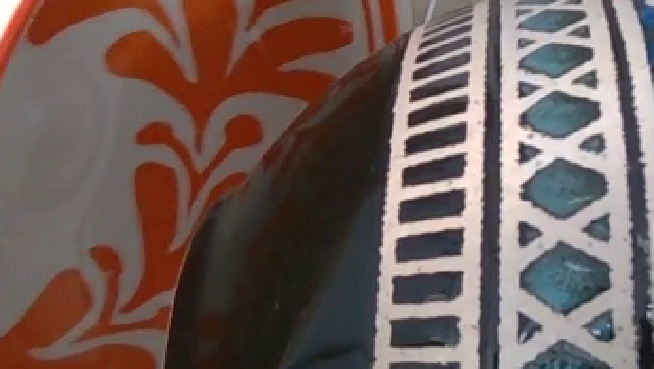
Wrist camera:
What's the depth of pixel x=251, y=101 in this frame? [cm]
17.8
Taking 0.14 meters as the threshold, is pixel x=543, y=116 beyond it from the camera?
No.
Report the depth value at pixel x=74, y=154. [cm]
16.2
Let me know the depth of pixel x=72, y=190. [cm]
16.3
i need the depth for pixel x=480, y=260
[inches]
2.8
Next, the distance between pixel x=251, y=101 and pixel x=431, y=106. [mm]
98
